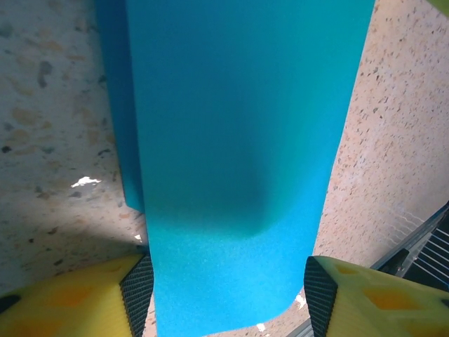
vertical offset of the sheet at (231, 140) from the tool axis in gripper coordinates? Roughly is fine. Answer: 4 centimetres up
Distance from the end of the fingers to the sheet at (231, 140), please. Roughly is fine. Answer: about 4 centimetres
